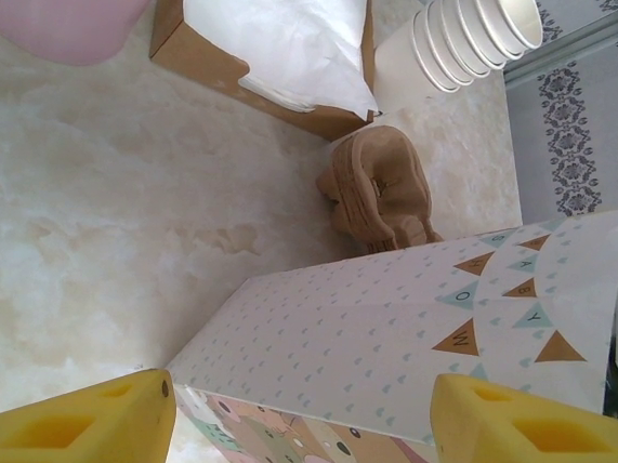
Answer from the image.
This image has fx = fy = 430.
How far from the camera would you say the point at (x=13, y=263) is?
25.1cm.
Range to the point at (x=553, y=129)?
82.4cm.
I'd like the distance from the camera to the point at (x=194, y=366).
27.0cm.
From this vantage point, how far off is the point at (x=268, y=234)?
38.5cm.
